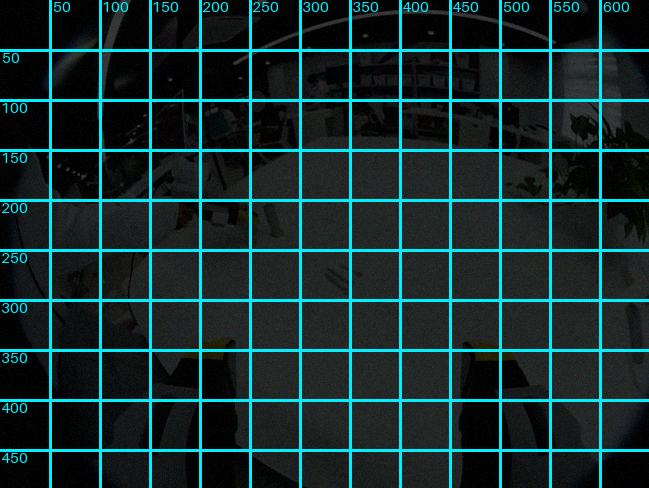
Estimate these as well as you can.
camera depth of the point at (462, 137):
6.7 feet
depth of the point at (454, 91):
10.3 feet
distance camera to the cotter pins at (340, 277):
1.0 feet
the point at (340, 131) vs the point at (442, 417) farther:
the point at (340, 131)
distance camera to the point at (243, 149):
7.1 feet
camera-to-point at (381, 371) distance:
0.6 feet
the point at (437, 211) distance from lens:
1.3 feet
